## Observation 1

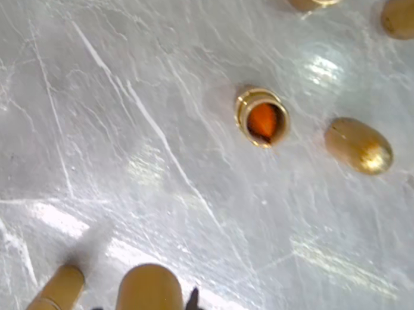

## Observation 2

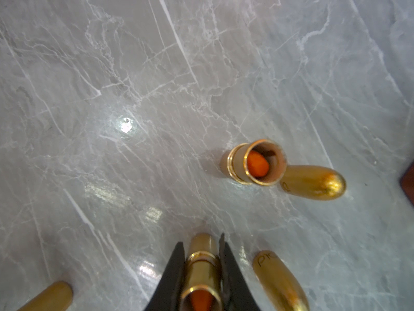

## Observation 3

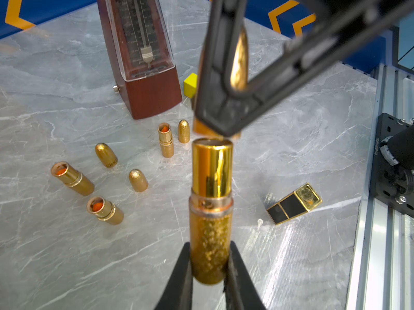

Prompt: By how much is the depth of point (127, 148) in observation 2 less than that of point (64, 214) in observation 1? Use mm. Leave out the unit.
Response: 95

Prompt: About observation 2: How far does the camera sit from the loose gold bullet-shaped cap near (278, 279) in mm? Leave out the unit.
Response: 96

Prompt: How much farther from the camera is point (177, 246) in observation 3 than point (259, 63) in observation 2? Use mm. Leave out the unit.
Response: 86

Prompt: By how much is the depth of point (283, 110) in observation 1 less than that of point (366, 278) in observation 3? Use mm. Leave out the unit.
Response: 77

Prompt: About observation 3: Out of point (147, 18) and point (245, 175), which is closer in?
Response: point (147, 18)

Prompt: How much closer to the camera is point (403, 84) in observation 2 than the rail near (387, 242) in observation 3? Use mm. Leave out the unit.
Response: 111

